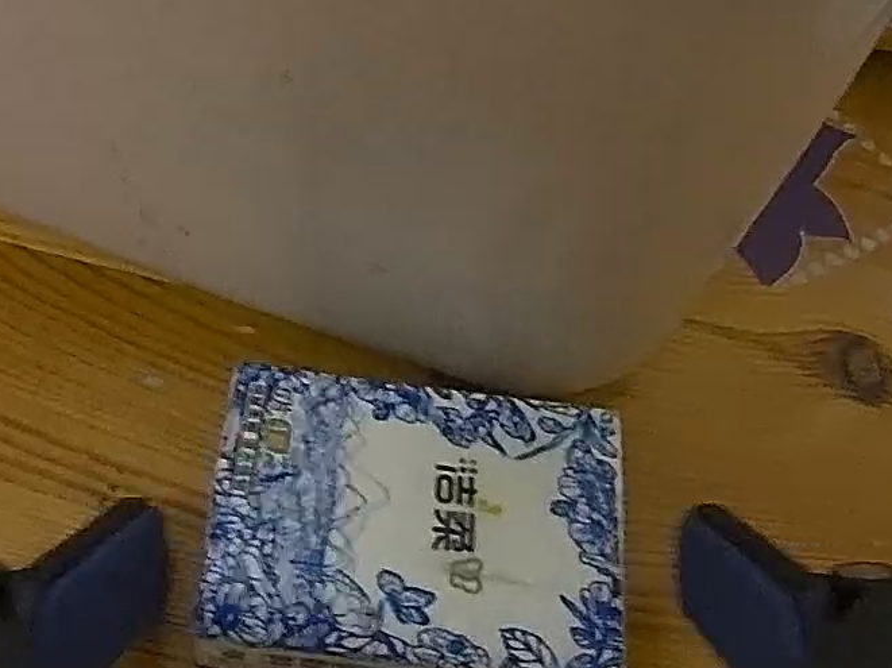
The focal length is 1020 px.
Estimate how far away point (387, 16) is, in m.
0.11
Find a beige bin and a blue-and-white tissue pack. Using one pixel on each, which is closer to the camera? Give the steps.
Beige bin: pixel (417, 68), depth: about 11.3 cm
Blue-and-white tissue pack: pixel (432, 543), depth: about 14.5 cm
Compare the depths: 11.3 < 14.5
Closer: beige bin
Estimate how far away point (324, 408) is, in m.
0.15
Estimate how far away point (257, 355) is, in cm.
18.4
